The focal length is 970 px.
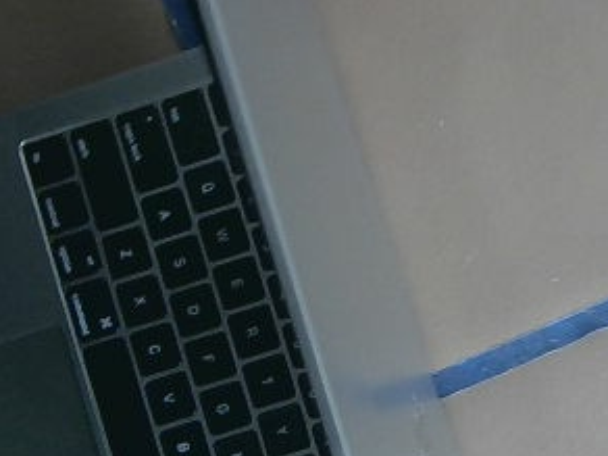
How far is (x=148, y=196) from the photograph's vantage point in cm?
37.3

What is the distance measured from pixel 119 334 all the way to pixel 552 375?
0.535ft

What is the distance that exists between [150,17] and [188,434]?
160 mm

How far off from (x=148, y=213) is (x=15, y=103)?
72 mm

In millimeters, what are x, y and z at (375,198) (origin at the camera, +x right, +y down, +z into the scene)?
(27, -11, 366)

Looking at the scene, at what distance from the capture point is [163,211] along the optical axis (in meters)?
0.373

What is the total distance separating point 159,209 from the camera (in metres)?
0.373

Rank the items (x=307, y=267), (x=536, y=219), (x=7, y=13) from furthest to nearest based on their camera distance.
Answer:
(x=7, y=13) > (x=536, y=219) > (x=307, y=267)

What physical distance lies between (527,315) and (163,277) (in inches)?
5.41

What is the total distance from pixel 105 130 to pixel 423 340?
0.145m

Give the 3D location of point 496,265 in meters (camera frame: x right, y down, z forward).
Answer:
(0.072, 0.014, 0.361)

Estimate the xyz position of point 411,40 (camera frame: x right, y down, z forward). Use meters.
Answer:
(0.041, -0.072, 0.366)

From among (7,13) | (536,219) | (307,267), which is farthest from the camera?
(7,13)

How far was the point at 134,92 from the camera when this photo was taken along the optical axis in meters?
0.377

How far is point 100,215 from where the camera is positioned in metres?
0.377

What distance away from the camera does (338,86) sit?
370 mm

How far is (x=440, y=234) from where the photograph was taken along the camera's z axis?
1.196ft

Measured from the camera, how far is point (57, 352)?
381 millimetres

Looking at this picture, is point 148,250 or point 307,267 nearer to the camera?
point 307,267

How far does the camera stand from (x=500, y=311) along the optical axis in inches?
14.21

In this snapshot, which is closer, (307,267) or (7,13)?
(307,267)

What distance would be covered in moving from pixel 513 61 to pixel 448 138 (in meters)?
0.038
